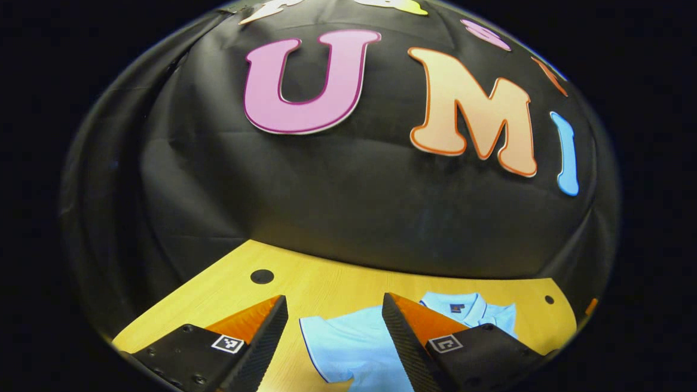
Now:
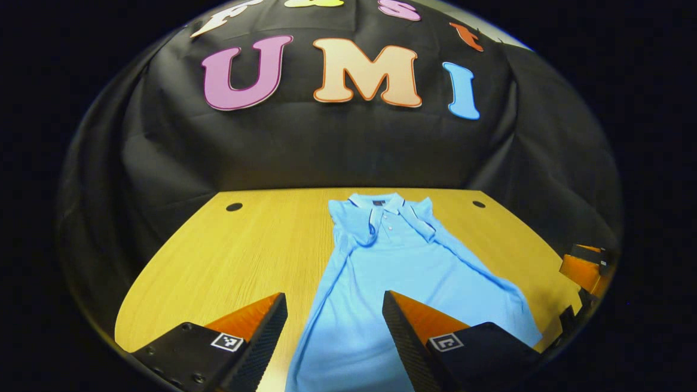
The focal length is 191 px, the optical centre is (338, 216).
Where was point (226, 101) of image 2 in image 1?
[273, 118]
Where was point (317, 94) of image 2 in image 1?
[416, 135]
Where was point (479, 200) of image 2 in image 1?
[550, 294]
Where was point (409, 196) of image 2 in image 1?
[490, 297]
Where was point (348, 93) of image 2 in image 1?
[460, 143]
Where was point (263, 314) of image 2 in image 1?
on the gripper
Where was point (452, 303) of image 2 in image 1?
out of view
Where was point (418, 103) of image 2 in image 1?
[533, 171]
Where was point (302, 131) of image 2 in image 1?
[382, 189]
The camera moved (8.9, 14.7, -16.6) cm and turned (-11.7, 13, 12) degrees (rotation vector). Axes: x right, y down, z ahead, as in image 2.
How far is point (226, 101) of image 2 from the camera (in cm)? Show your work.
Same point in image 1: (273, 118)
Lens distortion: too large to triangulate
Depth by eye ≈ 40.2 cm
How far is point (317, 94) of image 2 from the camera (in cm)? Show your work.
Same point in image 1: (416, 135)
Lens distortion: too large to triangulate
Depth by eye ≈ 43.9 cm
